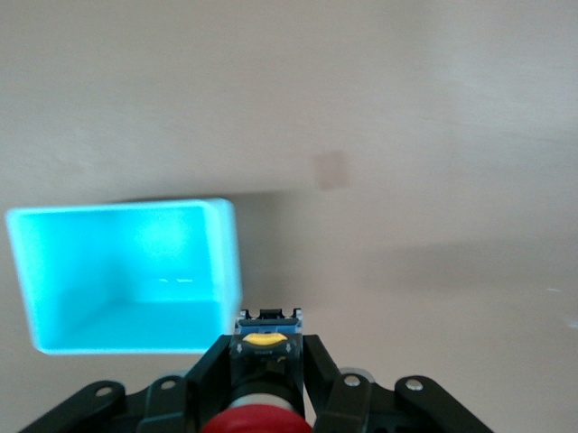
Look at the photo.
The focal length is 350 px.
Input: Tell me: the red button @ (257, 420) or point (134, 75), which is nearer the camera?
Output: I'd say the red button @ (257, 420).
